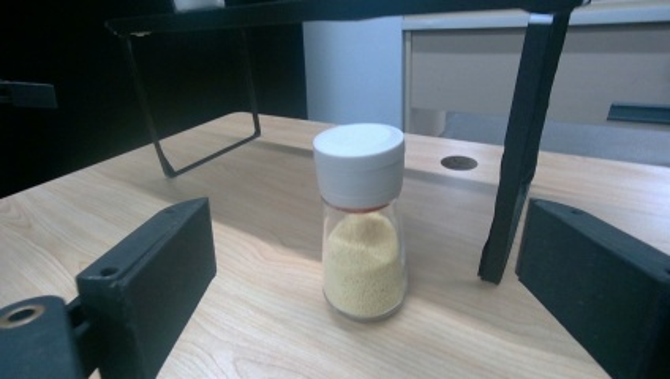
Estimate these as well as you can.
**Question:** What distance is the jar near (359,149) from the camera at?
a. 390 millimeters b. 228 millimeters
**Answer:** b.

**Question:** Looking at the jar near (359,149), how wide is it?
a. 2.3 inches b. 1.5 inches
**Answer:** a.

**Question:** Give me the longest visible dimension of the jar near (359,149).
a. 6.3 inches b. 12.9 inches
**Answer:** a.

